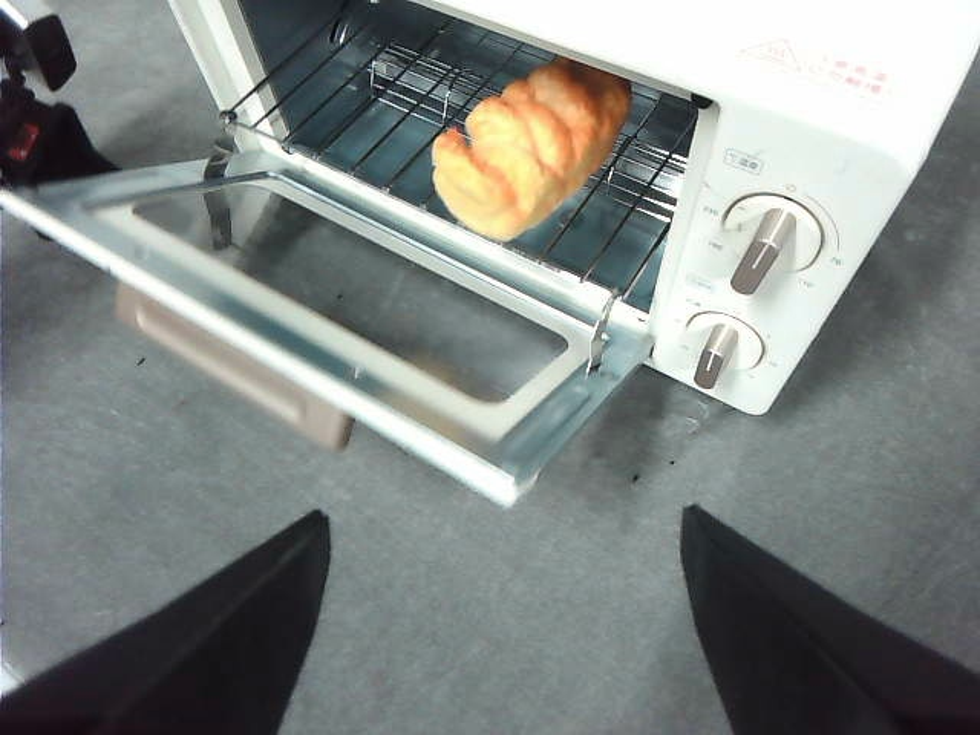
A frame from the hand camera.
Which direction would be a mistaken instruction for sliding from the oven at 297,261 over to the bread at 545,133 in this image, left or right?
left

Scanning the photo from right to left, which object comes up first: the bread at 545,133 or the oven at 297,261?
the bread

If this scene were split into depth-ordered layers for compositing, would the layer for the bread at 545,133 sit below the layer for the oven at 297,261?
no

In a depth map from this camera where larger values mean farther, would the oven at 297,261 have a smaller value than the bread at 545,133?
no

